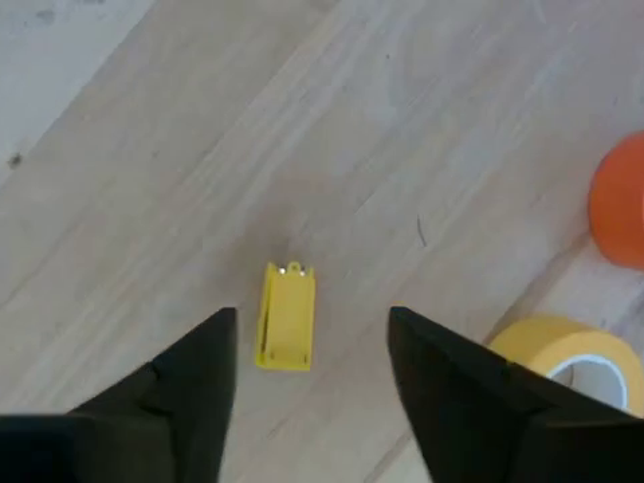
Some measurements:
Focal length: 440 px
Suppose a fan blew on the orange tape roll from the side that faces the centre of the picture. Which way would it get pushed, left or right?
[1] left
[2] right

2

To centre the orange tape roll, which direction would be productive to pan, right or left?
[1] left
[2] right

2

